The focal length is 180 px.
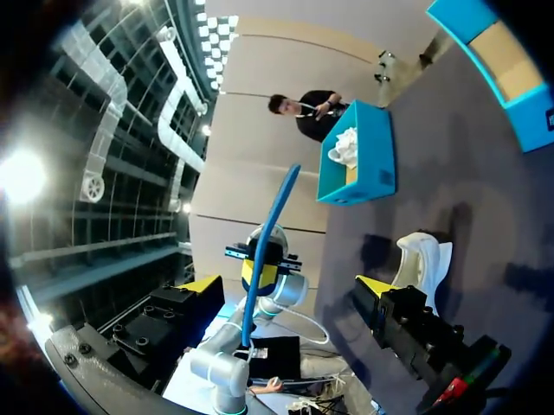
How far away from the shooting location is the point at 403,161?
17.48 inches

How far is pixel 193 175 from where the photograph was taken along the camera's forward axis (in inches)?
212.01

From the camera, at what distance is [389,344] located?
60 millimetres

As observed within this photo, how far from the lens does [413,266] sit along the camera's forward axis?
312 mm

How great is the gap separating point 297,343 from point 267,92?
238.1 centimetres

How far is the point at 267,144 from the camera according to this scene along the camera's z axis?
1891 millimetres

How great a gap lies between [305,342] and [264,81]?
2.493 m

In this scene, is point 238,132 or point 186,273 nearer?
point 238,132

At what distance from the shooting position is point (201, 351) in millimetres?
392

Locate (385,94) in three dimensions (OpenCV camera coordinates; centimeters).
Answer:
(113.4, -139.1, 159.5)

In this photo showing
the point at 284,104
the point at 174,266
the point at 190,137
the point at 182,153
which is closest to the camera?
the point at 284,104

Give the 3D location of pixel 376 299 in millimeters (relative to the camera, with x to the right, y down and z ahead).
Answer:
(47, 47, 82)

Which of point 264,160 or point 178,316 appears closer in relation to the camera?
point 178,316

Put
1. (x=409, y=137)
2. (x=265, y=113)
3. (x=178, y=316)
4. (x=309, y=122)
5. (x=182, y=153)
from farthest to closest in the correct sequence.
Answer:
(x=182, y=153) → (x=265, y=113) → (x=309, y=122) → (x=409, y=137) → (x=178, y=316)

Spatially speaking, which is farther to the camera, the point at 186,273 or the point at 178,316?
the point at 186,273

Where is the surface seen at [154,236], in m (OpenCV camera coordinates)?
(-4.282, 0.759, 4.614)

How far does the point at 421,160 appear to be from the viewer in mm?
371

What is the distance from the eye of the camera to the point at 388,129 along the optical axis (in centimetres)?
49.7

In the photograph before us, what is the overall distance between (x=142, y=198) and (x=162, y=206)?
0.965 meters

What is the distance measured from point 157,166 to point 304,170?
4631mm

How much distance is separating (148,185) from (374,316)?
568.5cm

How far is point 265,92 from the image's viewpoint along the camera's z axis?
1697 mm

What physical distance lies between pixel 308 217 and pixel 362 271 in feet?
4.182
